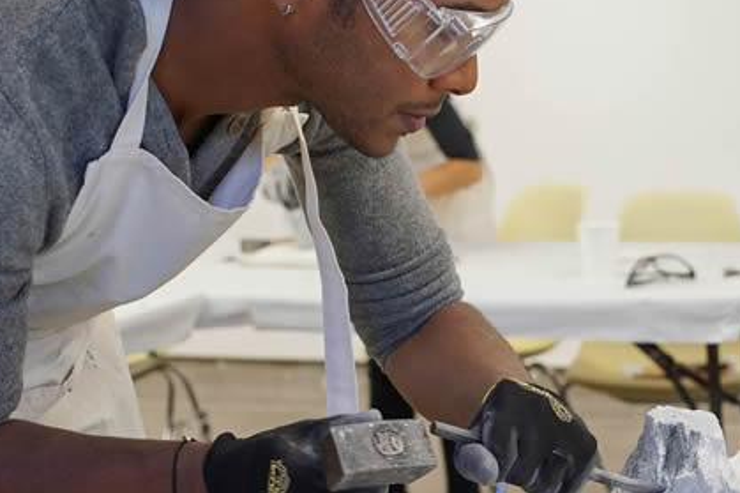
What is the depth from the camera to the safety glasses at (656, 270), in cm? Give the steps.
Edge pixels: (625, 278), (695, 270)
Real size parallel to the image plane ≈ 15.3 cm
Apparent size = √((695 − 625)² + (278 − 270)²) = 70 px
Focal length ≈ 1500 px
Depth = focal length × real size / apparent size = 1500 × 15.3 / 70 = 327.9 cm
